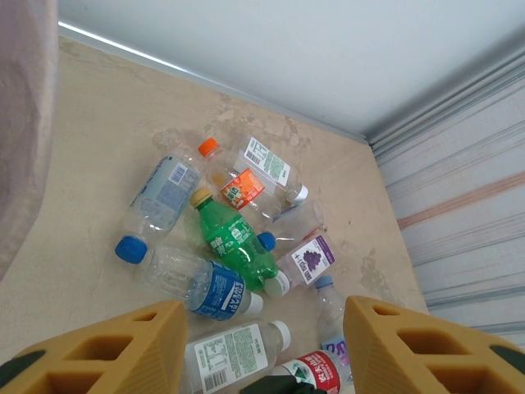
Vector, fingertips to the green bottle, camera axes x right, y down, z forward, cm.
(-4.4, 1.5, 33.2)

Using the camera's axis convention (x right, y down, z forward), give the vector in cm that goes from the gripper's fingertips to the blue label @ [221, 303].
(-4.5, 9.3, 28.2)

